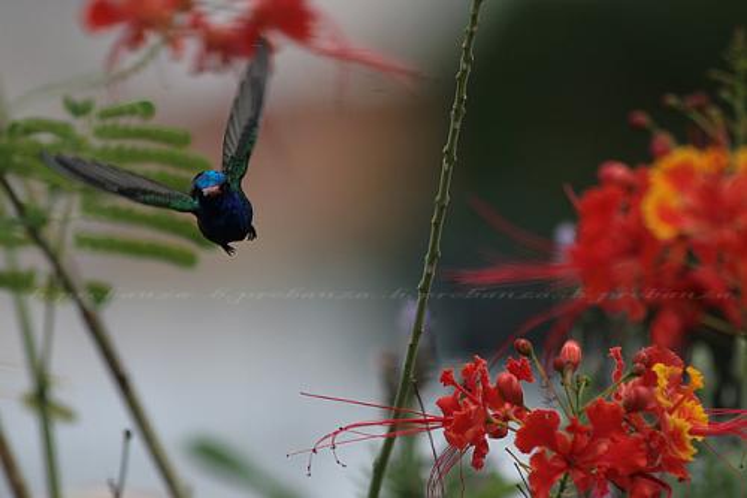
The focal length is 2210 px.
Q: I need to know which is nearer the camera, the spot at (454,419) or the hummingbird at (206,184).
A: the hummingbird at (206,184)
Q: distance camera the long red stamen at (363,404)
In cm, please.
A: 90.2 centimeters
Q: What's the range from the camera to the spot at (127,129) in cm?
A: 110.2 centimeters
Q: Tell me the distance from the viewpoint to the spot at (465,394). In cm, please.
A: 90.7 centimeters
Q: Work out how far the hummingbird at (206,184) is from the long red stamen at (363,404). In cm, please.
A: 20.8 centimeters
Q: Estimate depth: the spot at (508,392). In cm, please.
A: 89.6 centimeters
